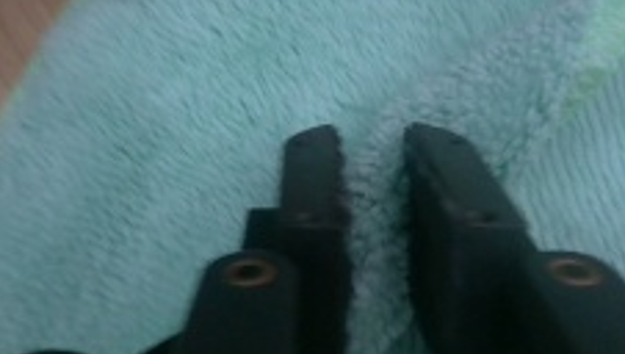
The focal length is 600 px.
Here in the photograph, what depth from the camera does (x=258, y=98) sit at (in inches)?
4.73

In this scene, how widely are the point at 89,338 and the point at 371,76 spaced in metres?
0.071

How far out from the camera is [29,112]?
0.131 meters

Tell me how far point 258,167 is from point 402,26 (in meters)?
0.045

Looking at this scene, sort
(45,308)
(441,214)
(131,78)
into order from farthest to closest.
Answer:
(131,78) > (45,308) > (441,214)

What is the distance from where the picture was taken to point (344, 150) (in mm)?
112

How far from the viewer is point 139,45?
130mm

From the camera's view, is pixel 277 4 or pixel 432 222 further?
pixel 277 4

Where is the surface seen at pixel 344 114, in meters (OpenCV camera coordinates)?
(0.006, -0.012, 0.117)

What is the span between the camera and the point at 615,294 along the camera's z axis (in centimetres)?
6.5

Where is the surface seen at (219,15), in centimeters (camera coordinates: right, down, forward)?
(-2.0, -3.6, 13.1)

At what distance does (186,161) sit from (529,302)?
2.70 inches

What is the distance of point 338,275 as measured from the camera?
0.077 metres

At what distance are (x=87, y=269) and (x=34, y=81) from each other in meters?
0.055

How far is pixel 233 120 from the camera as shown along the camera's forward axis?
0.118 metres

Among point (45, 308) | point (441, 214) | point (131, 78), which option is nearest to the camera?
point (441, 214)

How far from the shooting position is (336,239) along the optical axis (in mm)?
75

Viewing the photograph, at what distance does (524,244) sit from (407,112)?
0.047 metres

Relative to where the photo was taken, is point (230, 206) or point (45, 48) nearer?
point (230, 206)

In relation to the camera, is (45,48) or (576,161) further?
(45,48)

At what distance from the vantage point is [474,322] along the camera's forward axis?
7.6 centimetres

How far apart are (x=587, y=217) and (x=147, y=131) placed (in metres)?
0.082

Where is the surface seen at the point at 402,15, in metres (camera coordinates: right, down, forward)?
(0.019, -0.035, 0.128)
